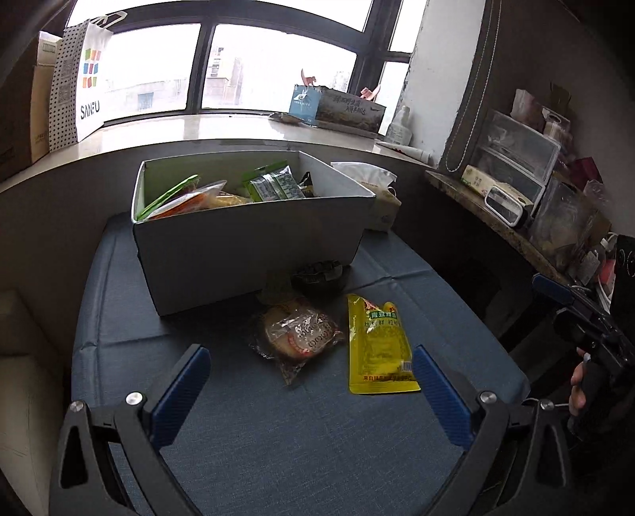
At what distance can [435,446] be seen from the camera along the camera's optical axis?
0.604 ft

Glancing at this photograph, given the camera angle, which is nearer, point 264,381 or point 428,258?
point 264,381

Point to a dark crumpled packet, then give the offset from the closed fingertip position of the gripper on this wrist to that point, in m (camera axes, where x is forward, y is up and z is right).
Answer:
(318, 274), offset (0.172, 0.035, 0.006)

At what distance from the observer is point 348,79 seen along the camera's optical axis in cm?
88.8

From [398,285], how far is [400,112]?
74.4 centimetres

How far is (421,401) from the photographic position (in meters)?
0.23

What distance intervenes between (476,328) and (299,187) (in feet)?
1.23

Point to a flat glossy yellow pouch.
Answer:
(377, 345)

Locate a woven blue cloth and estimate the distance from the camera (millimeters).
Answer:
[278, 437], 176 millimeters

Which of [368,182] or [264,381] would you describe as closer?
[264,381]

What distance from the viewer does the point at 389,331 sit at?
0.27 metres

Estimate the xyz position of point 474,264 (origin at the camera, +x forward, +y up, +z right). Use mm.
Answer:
(1149, 57, 904)

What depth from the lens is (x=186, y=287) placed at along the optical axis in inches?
9.17

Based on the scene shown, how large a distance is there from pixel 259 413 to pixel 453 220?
3.557 ft

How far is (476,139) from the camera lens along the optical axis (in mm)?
673

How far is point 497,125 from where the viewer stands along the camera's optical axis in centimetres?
59.2

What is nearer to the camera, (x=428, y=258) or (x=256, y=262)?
(x=256, y=262)

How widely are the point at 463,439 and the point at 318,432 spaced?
16.3 centimetres

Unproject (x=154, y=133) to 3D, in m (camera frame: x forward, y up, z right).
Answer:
(0.396, 0.322, -0.359)

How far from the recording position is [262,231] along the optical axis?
0.25m

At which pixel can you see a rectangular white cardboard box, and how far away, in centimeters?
(246, 246), 24.6 centimeters
